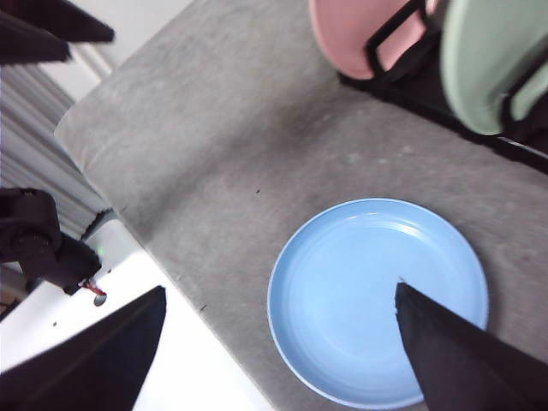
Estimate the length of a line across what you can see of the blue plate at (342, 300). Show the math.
Actual size ≈ 20.0 cm
Edges: (301, 381), (444, 219)
Apparent size = √((444 − 301)² + (381 − 219)²) = 216 px
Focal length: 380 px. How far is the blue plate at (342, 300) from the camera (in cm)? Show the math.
Distance from the camera = focal length × actual size / apparent size = 380 × 20.0 / 216 = 35.2 cm
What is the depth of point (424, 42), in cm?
49.9
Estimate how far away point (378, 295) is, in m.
0.373
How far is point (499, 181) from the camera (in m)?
0.397
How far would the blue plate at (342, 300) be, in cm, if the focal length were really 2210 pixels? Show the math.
Distance from the camera = focal length × actual size / apparent size = 2210 × 20.0 / 216 = 204.6 cm
